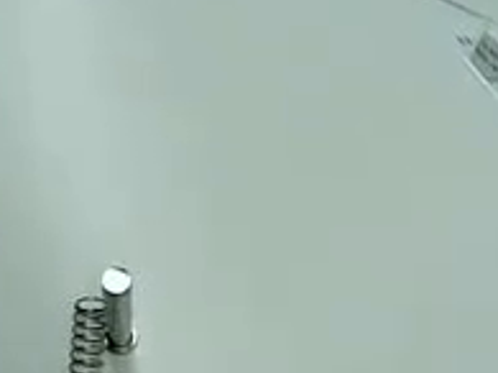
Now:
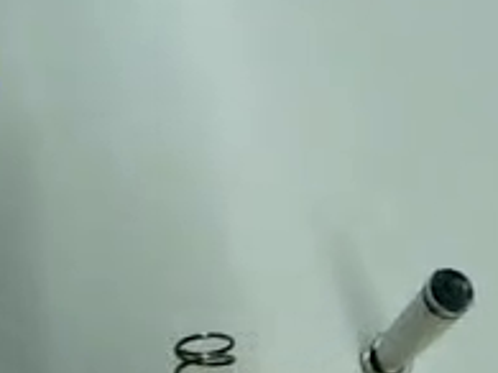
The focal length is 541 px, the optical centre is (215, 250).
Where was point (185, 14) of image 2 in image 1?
[6, 103]
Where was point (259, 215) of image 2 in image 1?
[43, 247]
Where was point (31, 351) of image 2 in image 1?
out of view
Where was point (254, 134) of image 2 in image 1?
[44, 192]
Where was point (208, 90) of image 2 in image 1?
[16, 162]
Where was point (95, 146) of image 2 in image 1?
out of view
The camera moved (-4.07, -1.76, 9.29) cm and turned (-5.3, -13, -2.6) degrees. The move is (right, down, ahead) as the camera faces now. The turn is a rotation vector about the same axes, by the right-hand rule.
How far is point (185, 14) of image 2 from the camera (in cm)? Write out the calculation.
In image 1: (6, 103)
Lens distortion: too large to triangulate
Estimated depth ≈ 23.7 cm
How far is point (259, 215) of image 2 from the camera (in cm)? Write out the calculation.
In image 1: (43, 247)
Lens distortion: too large to triangulate
Estimated depth ≈ 18.6 cm
